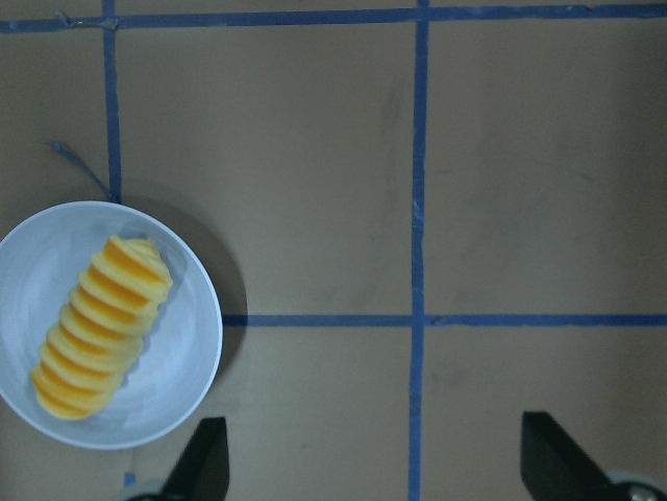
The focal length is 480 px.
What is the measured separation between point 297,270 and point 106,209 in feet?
0.569

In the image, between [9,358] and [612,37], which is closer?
[612,37]

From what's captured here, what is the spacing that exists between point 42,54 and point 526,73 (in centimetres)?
41.5

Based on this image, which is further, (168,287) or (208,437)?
(168,287)

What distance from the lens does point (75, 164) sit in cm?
42.7

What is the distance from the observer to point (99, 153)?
1.396 feet

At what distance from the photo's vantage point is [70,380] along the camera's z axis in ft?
1.327

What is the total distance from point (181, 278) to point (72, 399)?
134 mm

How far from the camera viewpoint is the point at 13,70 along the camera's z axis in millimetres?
418

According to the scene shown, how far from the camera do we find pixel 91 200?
432mm

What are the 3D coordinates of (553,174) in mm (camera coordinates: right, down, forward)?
(189, -67, 416)

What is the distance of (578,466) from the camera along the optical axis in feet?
0.374

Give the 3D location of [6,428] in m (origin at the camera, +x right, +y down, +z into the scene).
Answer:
(-0.313, 0.168, 0.458)

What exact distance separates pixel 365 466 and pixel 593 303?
9.99 inches

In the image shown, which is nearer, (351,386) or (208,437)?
(208,437)

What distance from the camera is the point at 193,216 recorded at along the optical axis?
0.430m

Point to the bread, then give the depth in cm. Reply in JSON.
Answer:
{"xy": [99, 325], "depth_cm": 40.2}

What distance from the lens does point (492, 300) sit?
430 millimetres
